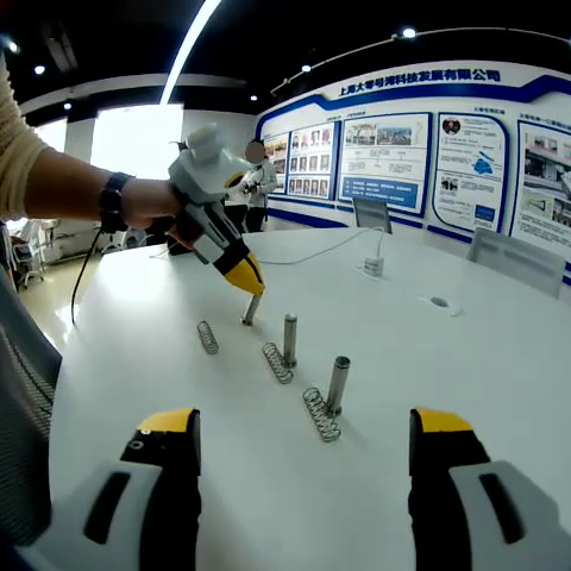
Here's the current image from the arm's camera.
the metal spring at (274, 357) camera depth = 0.25 meters
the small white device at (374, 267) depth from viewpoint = 0.52 meters
